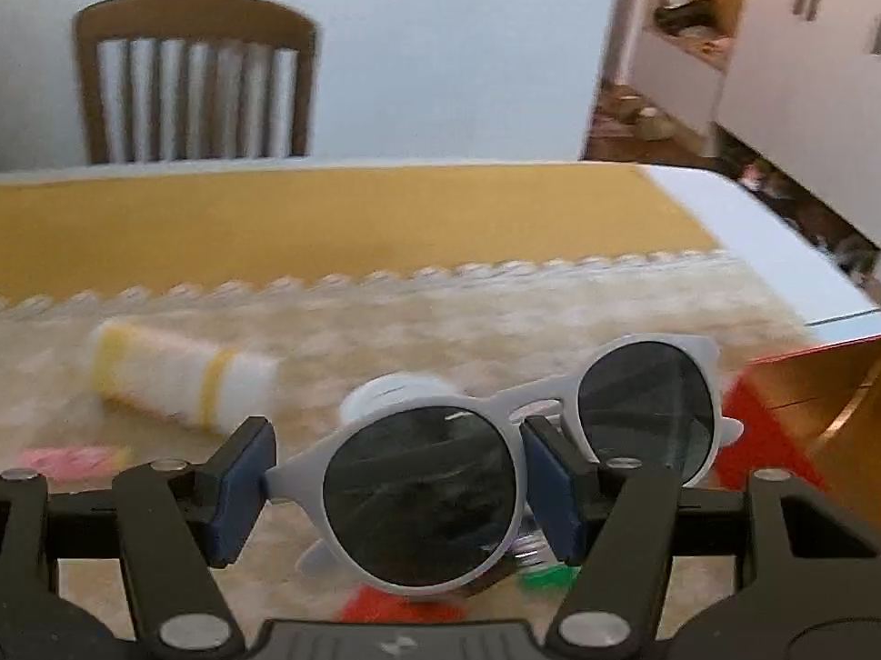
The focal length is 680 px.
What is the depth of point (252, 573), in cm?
28.6
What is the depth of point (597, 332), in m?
0.46
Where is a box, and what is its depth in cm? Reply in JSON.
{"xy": [849, 399], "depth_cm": 41.3}
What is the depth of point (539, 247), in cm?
53.9
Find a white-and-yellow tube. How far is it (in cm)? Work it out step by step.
Position in the image: (185, 376)
Edge pixels: (171, 421), (192, 336)
Size in pixels = sqrt((192 - 171)**2 + (421 - 336)**2) = 88 px
True size ~ 4.6 cm
Depth = focal length * true size / size in pixels = 680 * 4.6 / 88 = 35.5 cm
